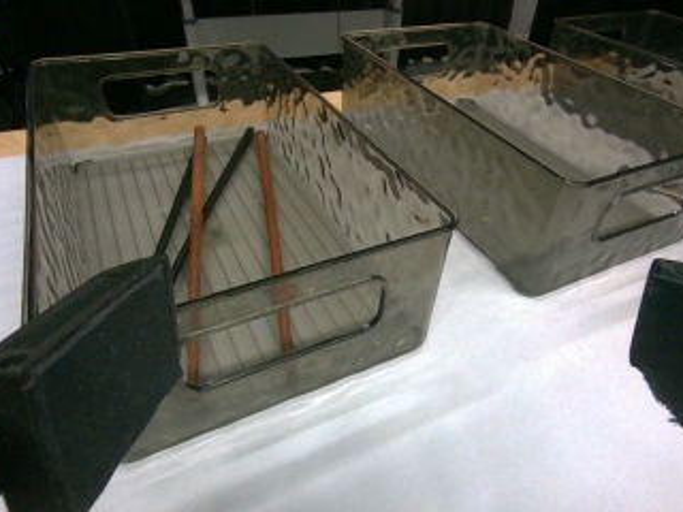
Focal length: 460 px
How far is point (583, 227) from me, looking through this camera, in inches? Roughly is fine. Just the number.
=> 9
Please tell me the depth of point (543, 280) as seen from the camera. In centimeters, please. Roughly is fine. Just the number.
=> 26
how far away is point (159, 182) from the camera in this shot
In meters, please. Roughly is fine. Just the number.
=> 0.34
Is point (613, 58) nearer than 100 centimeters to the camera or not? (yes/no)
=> Yes
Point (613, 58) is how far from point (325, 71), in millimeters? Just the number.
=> 2000
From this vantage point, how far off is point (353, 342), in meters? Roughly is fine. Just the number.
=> 0.20
